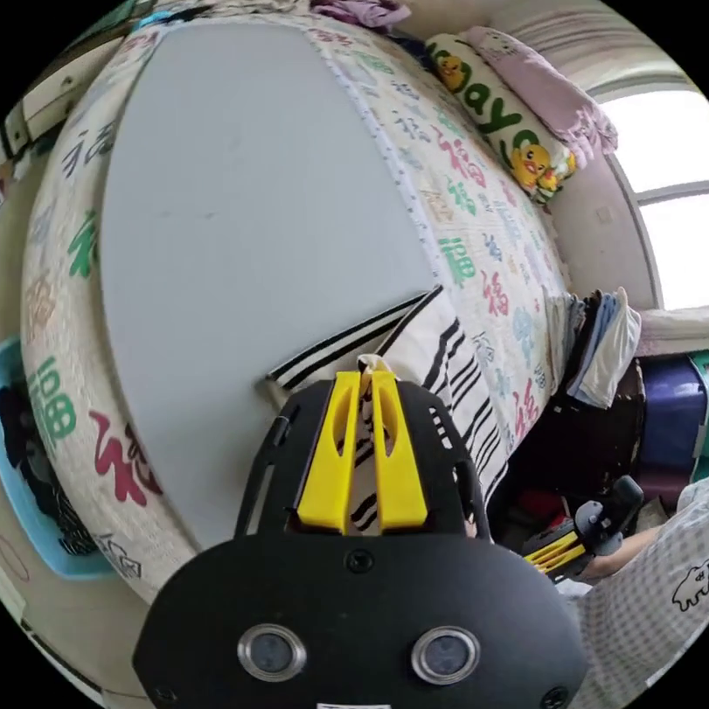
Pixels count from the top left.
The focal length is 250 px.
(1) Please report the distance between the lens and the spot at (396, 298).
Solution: Roughly 0.318 m.
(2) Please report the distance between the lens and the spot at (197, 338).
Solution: Roughly 0.198 m.
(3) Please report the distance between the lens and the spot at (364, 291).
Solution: Roughly 0.293 m.
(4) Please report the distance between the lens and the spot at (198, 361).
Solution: Roughly 0.197 m.
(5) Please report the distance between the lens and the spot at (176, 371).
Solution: Roughly 0.186 m.
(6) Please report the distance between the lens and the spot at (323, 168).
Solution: Roughly 0.278 m.
